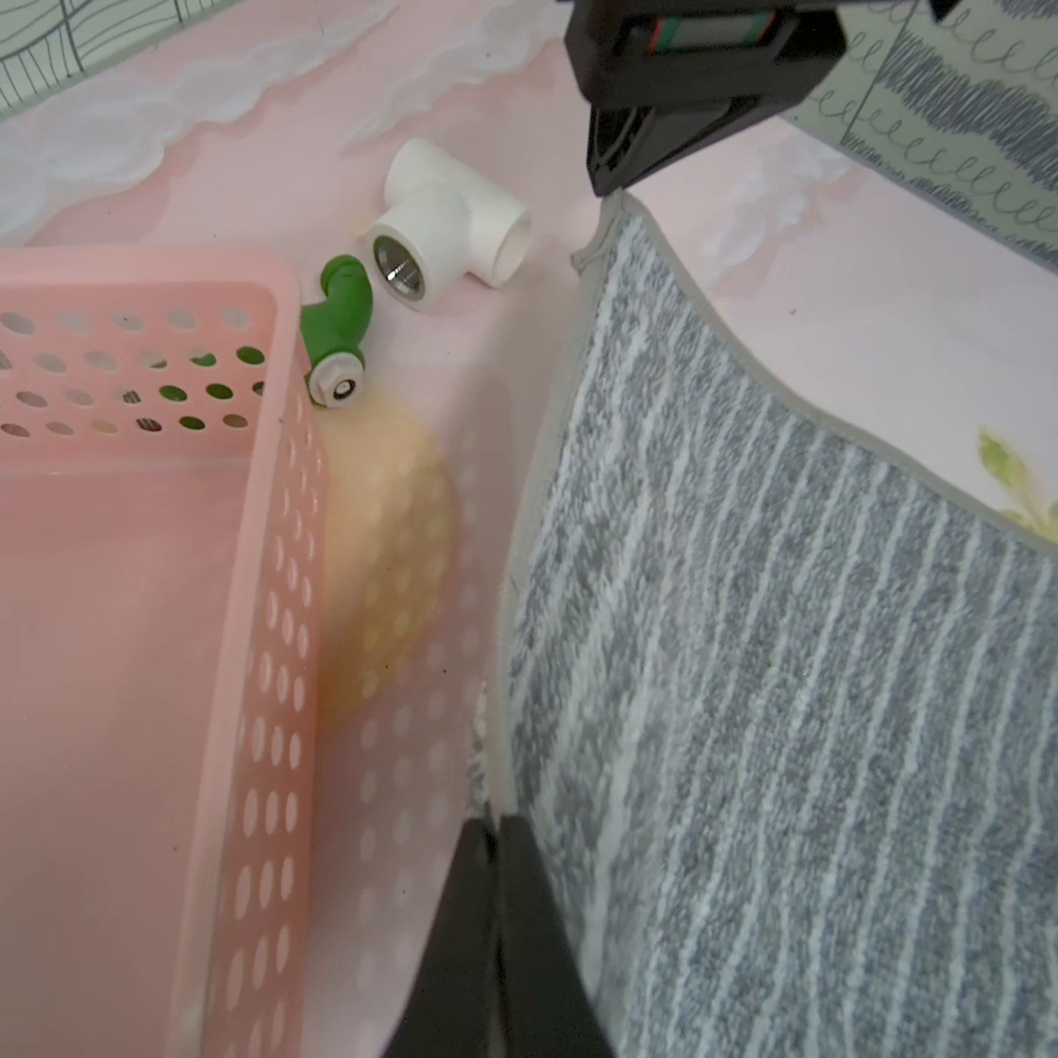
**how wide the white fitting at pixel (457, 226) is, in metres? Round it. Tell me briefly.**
The width of the white fitting at pixel (457, 226) is 0.06 m.

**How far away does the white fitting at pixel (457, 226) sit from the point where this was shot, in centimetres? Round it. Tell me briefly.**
The white fitting at pixel (457, 226) appears at a camera distance of 24 cm.

